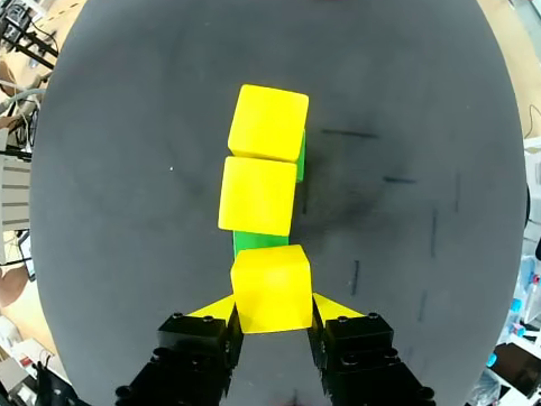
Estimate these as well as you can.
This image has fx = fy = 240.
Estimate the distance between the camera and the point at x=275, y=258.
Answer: about 9.4 centimetres
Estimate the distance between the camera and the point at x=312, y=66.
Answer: about 18.4 centimetres
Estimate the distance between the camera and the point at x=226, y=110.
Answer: about 18.3 centimetres
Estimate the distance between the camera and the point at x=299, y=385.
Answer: about 18.9 centimetres
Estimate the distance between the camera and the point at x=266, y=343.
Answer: about 18.7 centimetres
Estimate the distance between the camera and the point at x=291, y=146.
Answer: about 9.6 centimetres
